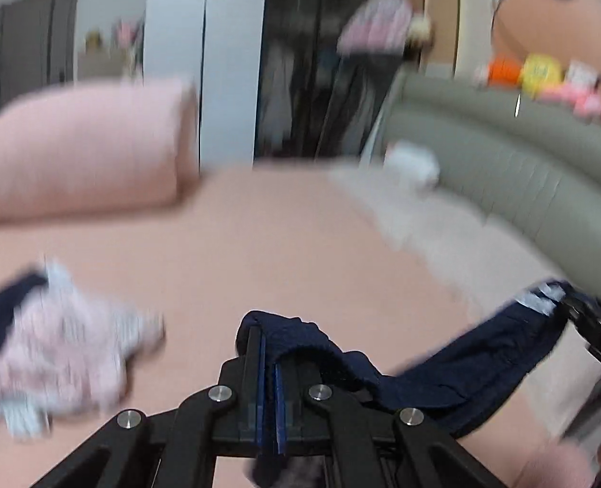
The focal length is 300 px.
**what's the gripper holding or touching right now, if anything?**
It's holding a piece of dark navy fabric.

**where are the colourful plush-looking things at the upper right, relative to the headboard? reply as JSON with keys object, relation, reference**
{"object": "colourful plush-looking things", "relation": "on", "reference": "headboard"}

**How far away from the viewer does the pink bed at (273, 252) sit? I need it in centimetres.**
74.8

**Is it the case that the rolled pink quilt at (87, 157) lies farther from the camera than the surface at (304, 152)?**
No

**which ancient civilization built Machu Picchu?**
Machu Picchu was built by the Inca in the 15th century.

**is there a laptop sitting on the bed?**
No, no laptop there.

